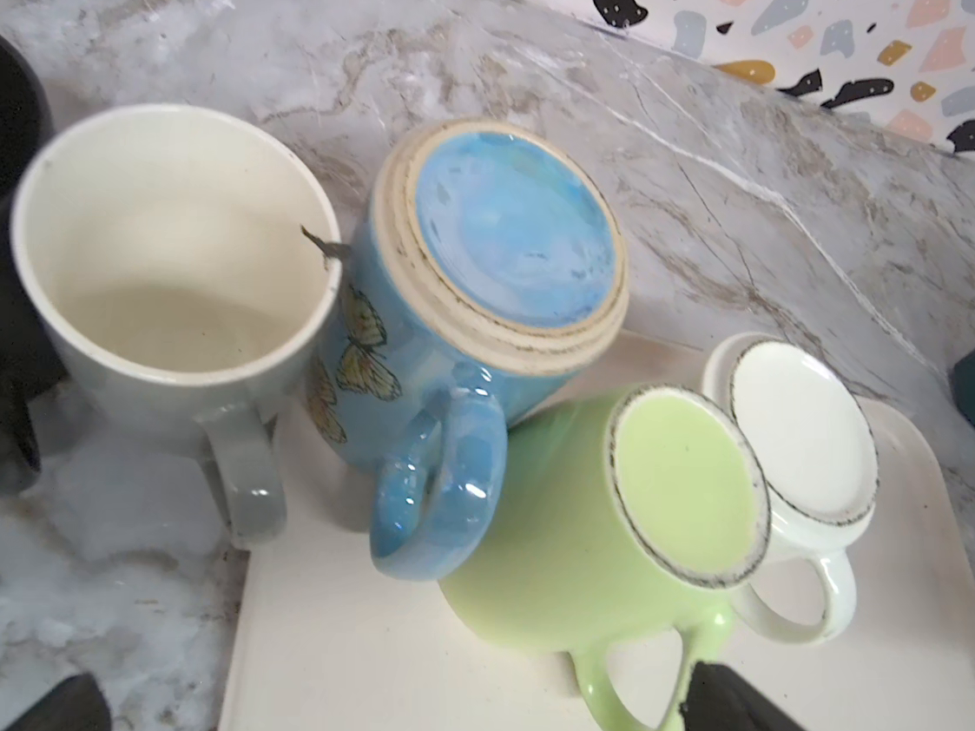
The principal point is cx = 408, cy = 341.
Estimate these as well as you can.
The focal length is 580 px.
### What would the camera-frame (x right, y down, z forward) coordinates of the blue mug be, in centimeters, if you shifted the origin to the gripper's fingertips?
(2.2, -7.3, 6.0)

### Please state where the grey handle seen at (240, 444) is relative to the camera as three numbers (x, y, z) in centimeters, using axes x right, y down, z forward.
(-4.1, 1.8, 14.9)

